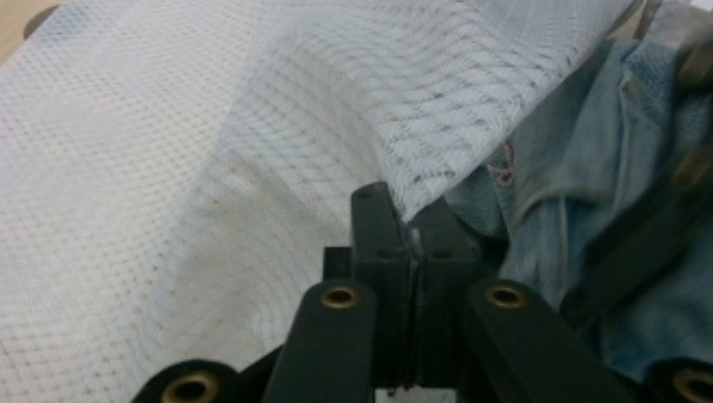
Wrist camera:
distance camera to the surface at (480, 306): 0.069 m
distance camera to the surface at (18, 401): 0.201 m
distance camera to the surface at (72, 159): 0.272 m
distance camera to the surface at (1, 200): 0.259 m
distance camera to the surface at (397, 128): 0.141 m
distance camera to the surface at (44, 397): 0.201 m
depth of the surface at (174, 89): 0.297 m
